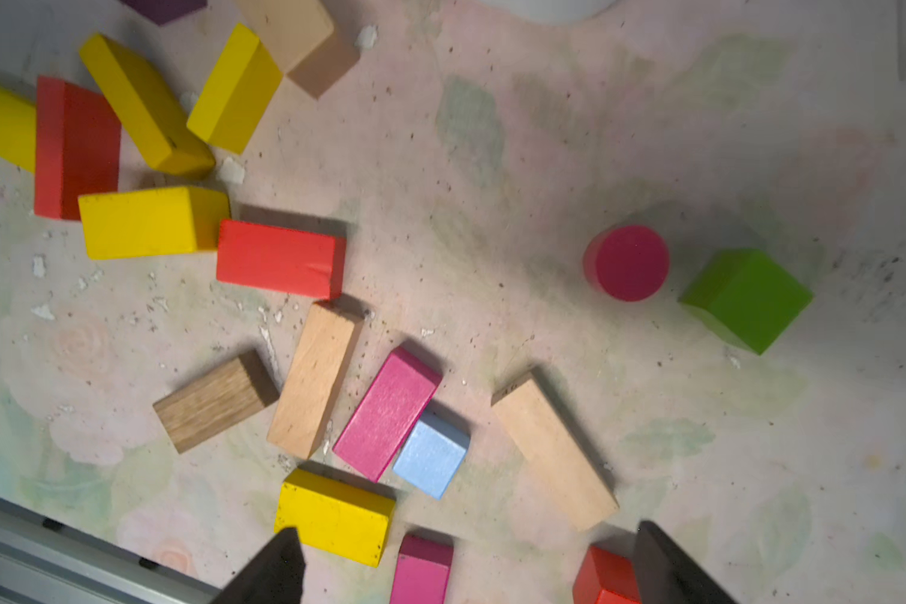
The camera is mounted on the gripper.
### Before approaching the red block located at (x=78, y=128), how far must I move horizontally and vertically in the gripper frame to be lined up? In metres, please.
Left 0.183 m, up 0.074 m

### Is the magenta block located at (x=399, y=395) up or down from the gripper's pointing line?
Down

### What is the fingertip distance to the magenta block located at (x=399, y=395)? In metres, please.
About 0.109 m

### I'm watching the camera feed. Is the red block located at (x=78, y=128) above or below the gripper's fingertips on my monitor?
Above

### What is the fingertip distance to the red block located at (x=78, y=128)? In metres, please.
About 0.245 m

